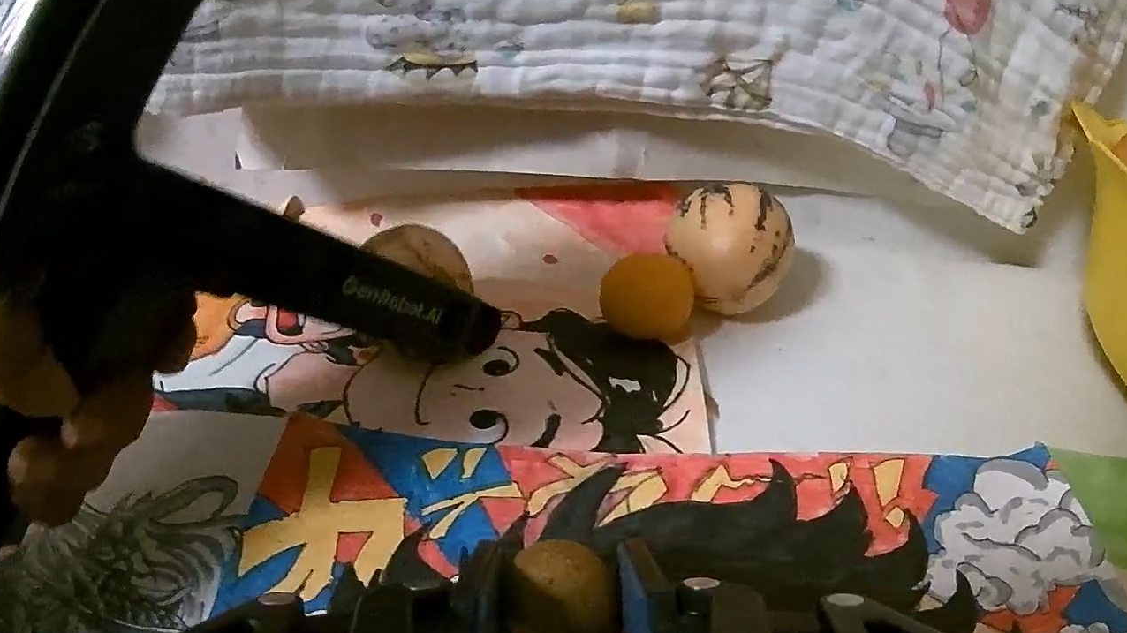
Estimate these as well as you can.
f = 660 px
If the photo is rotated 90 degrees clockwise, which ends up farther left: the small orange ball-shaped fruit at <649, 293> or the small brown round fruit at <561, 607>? The small brown round fruit
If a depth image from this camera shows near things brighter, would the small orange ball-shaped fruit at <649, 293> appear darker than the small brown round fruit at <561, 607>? Yes
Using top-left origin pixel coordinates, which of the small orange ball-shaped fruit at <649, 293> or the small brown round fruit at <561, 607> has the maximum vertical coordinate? The small brown round fruit
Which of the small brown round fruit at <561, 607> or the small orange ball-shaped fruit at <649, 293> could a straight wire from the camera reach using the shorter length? The small brown round fruit
